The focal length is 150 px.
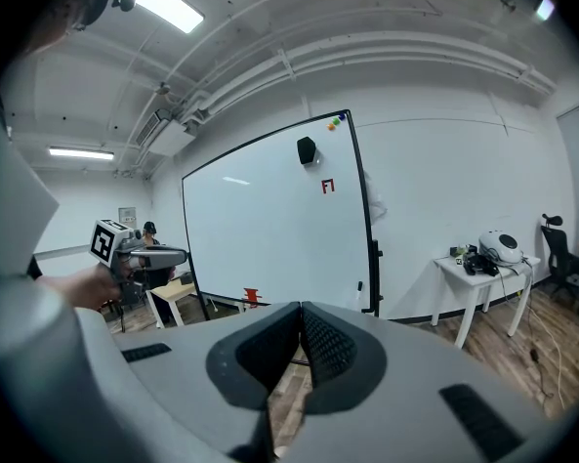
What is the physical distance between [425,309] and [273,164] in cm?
198.9

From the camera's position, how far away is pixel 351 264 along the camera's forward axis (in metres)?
0.586

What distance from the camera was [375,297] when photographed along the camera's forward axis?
54.8cm

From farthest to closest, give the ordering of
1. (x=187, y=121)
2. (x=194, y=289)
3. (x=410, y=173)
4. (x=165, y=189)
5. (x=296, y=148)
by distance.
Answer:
(x=165, y=189), (x=187, y=121), (x=194, y=289), (x=410, y=173), (x=296, y=148)

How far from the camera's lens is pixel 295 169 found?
25.21 inches

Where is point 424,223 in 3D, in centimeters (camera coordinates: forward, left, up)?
(110.6, -129.7, 8.3)

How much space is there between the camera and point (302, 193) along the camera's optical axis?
639 millimetres

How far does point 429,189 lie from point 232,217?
1716 millimetres

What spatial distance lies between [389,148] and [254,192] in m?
1.397

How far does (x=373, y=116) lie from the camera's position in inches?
46.83

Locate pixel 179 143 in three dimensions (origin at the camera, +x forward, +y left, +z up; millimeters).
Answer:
(2088, 1997, 1577)

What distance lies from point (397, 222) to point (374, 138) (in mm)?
889

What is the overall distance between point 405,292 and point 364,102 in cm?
211.9

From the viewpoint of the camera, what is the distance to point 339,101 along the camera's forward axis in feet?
4.284

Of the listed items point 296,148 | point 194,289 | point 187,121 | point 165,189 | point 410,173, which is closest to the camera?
point 296,148

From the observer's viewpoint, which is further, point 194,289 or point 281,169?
point 194,289

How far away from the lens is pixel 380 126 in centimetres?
117.8

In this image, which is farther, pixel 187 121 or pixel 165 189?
pixel 165 189

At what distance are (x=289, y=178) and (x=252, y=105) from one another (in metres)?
2.004

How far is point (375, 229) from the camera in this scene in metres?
1.311

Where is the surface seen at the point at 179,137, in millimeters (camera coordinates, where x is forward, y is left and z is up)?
(1922, 1871, 1574)

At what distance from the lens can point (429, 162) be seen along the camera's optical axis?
1.023 meters
